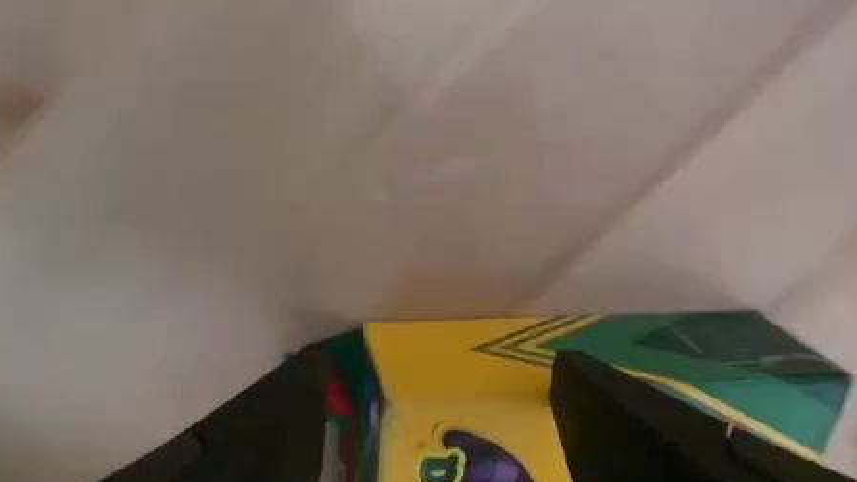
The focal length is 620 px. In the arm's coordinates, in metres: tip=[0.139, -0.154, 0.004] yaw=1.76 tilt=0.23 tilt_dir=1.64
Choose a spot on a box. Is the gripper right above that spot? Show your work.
Box: at (464, 481)
Where the gripper would land: (445, 382)
Offset right in the image ≈ 0.002 m
Offset up in the image ≈ -0.017 m
Image right, in the arm's axes = (cos(yaw), sin(yaw)) = (cos(1.76), sin(1.76)) = (-0.188, 0.982)
Image up, in the arm's axes = (-sin(yaw), cos(yaw)) = (-0.982, -0.188)
Move = offset right × image right + offset up × image up = 0.002 × (-0.188, 0.982) + (-0.017) × (-0.982, -0.188) = (0.016, 0.005) m
New position = tip + move = (0.139, -0.154) + (0.016, 0.005) = (0.155, -0.149) m
Length of the move = √(0.016² + 0.005²) = 0.017 m
Lined up (within 0.02 m)? 0.017 < 0.02, so yes
